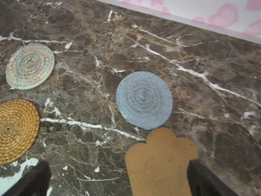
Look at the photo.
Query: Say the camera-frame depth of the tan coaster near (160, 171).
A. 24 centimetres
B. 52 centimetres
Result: A.
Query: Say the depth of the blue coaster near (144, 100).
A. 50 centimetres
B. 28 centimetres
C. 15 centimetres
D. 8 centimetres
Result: B.
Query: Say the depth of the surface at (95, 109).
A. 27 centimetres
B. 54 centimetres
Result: A.
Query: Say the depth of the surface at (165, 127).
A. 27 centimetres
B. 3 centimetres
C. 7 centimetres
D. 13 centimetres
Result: A.
